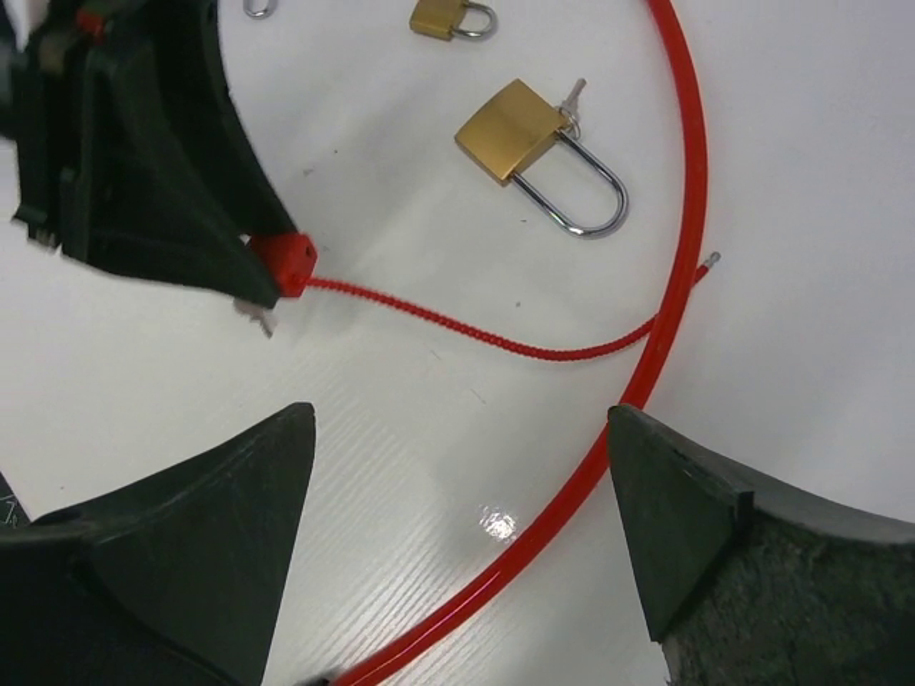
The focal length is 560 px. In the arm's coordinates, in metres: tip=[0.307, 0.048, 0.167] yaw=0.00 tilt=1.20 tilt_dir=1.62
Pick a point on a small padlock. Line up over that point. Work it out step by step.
Small padlock: pixel (516, 127)
Going straight down, the gripper lands at: (498, 479)
Offset right in the image ~ 0.017 m
Offset up in the image ~ 0.211 m
Image right, in the arm's axes = (cos(yaw), sin(yaw)) = (cos(0.00), sin(0.00)) = (1.000, 0.000)
Image up, in the arm's axes = (-sin(yaw), cos(yaw)) = (0.000, 1.000)
Move = offset right * image right + offset up * image up = 0.017 * (1.000, 0.000) + 0.211 * (0.000, 1.000) = (0.017, 0.211) m
Target = tip + move = (0.307, 0.048) + (0.017, 0.211) = (0.324, 0.259) m
Length of the move = sqrt(0.017**2 + 0.211**2) = 0.212 m
Already lined up (within 0.02 m)? 0.212 >= 0.02, so no
